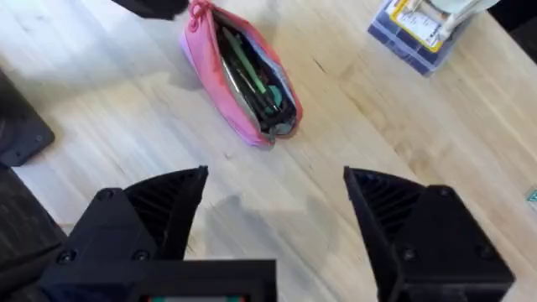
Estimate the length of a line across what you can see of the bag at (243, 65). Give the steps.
Real size ≈ 11.2 cm
Opposite edges: (205, 87), (273, 49)
Size in the image = sqrt((273 - 205)^2 + (87 - 49)^2) = 78 px
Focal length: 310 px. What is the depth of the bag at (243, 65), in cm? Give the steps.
Depth = focal length * real size / size in the image = 310 * 11.2 / 78 = 44.5 cm
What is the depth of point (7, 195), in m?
1.26
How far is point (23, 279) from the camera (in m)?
0.28
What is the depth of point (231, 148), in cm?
46.9
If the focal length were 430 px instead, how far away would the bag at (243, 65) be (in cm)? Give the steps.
Depth = focal length * real size / size in the image = 430 * 11.2 / 78 = 61.7 cm
